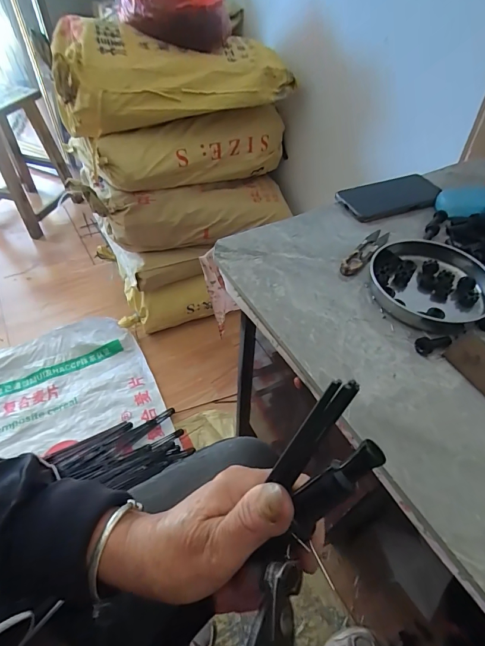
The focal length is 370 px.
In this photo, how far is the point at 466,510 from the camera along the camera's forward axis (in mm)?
291

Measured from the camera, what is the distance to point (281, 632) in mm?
179

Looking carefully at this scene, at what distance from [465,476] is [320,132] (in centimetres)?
146.9

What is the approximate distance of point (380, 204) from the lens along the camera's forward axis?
633 mm

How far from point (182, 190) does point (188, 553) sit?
1.132 meters

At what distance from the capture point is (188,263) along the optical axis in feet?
4.224

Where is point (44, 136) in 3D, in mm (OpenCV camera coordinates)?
(-1098, -1039, 2031)

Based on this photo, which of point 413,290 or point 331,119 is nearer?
point 413,290

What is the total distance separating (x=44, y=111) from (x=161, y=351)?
59.27 inches

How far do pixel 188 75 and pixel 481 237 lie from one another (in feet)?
2.956

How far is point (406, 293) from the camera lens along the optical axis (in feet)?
1.552

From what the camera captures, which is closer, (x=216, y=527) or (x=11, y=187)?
(x=216, y=527)

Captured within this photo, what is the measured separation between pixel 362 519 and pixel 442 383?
73.7cm

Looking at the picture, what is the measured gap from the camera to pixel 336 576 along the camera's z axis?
0.929m

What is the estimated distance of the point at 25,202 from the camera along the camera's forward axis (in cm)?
179.4

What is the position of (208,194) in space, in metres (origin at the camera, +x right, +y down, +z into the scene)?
(-0.115, -0.433, 1.231)

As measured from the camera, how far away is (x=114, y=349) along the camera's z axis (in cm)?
135.2

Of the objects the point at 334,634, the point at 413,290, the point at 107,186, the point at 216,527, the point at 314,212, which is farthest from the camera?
the point at 107,186

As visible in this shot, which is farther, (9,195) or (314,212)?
(9,195)

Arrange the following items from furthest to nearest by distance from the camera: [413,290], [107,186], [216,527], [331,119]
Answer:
[331,119] → [107,186] → [413,290] → [216,527]

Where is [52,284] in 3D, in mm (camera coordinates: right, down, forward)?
(-876, -180, 1686)

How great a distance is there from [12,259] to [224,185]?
1.259 meters

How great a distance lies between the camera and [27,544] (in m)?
0.229
